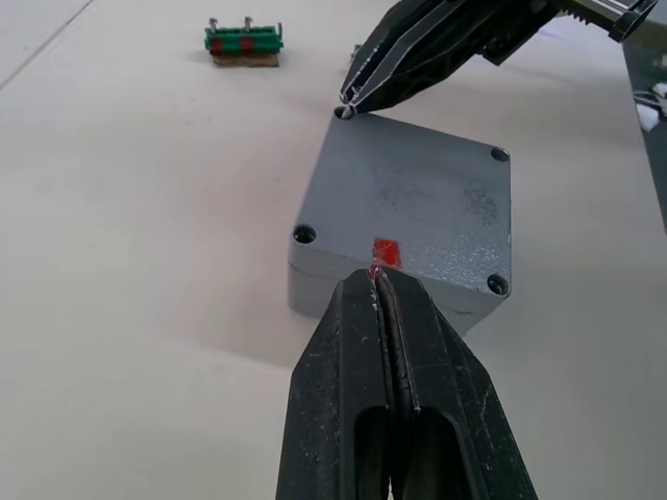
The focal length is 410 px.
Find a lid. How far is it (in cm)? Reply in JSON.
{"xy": [418, 209], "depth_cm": 14.7}
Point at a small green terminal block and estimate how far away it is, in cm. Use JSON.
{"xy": [244, 44], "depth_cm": 25.4}
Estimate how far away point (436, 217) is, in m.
0.147
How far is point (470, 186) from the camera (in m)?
0.156
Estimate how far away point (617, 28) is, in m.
0.148
